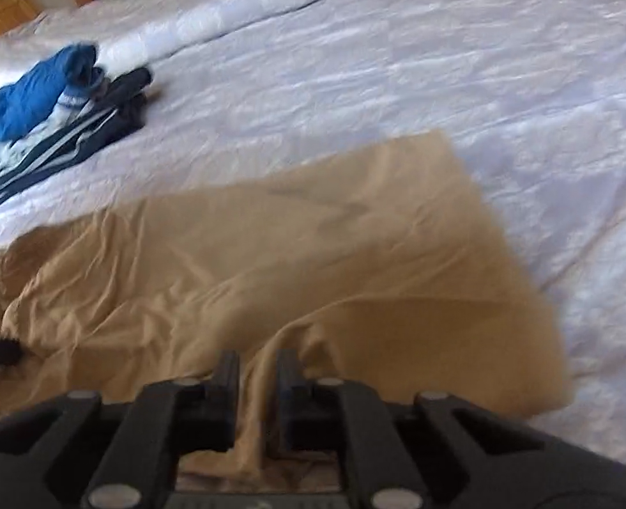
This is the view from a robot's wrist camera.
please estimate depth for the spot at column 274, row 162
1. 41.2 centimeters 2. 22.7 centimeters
1. 41.2 centimeters
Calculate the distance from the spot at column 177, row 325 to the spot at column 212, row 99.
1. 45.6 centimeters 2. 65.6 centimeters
1. 45.6 centimeters
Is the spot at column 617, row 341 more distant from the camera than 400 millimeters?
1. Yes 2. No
2. No
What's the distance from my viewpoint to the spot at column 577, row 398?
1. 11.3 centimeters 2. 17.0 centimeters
2. 17.0 centimeters
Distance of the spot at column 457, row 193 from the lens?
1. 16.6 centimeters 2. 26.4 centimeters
2. 26.4 centimeters
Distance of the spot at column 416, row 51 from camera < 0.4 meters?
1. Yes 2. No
2. No
